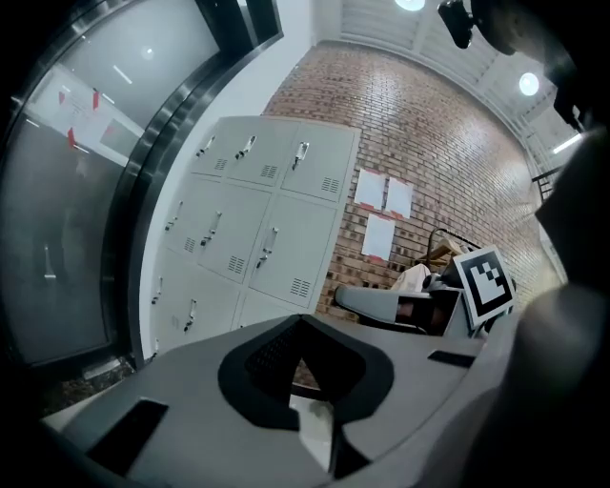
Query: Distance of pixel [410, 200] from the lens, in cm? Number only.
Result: 98.4
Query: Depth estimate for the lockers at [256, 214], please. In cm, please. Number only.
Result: 60.6
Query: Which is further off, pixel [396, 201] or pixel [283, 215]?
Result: pixel [396, 201]
